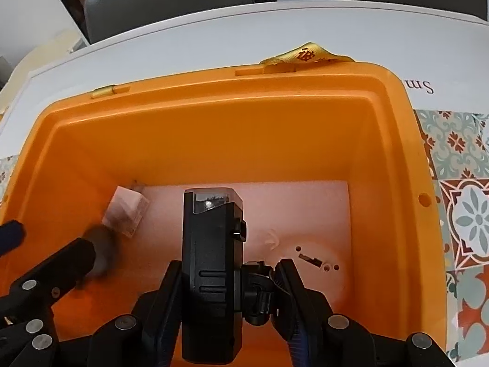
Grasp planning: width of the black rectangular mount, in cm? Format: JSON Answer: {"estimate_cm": 2.2}
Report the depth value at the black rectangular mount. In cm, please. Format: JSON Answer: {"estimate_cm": 10.3}
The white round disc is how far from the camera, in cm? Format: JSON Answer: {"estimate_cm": 20.9}
